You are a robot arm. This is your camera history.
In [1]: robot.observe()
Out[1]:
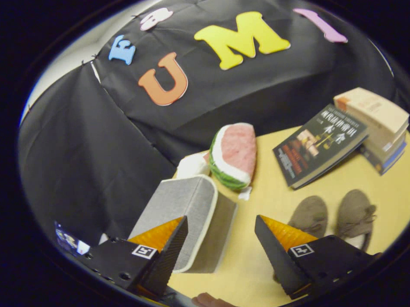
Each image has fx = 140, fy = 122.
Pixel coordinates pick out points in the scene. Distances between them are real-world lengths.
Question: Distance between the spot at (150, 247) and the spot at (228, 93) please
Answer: 66.6cm

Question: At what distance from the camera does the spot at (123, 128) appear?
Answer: 89.7cm

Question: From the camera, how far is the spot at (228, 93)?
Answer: 58.5cm

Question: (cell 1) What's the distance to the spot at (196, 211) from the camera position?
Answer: 24.8cm

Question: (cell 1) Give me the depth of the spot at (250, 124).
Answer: 64.5cm

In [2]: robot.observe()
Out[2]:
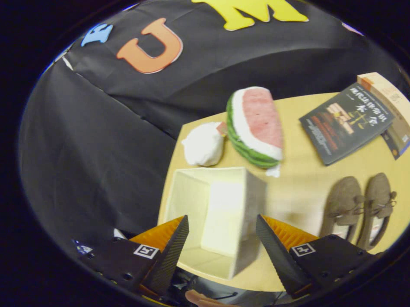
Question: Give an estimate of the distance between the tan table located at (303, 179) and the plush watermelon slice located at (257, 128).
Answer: 19.6cm

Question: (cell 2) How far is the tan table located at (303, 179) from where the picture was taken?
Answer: 28.3cm

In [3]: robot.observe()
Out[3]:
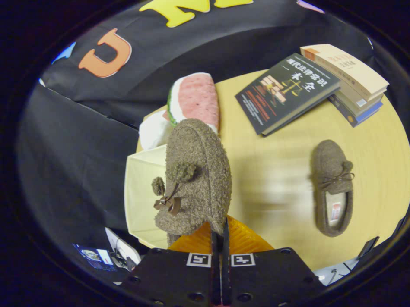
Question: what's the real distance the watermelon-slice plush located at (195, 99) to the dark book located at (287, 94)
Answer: 24.0cm

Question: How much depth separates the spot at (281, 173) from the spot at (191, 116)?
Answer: 6.1cm

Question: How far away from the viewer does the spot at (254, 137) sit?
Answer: 35.9cm

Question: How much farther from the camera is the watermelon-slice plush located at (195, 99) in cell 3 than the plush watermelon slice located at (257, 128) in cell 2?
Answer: 5.4cm

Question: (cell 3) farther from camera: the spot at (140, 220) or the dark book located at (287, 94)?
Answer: the spot at (140, 220)

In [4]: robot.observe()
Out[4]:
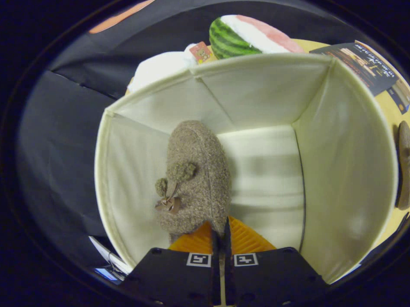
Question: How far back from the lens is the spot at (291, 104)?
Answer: 11.6cm

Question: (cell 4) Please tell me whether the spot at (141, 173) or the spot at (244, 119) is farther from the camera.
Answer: the spot at (244, 119)

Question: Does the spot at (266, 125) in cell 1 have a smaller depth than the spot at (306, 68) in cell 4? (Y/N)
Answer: N

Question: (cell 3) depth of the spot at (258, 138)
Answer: 35.2cm

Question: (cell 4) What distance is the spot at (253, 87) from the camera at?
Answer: 9.2cm

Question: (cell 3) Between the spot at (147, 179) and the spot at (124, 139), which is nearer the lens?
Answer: the spot at (147, 179)

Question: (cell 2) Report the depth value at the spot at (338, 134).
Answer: 21.3cm

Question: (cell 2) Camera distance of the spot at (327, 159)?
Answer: 23.0cm

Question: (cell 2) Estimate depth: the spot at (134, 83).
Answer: 59.1cm

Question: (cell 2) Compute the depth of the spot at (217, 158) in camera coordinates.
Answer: 44.5cm

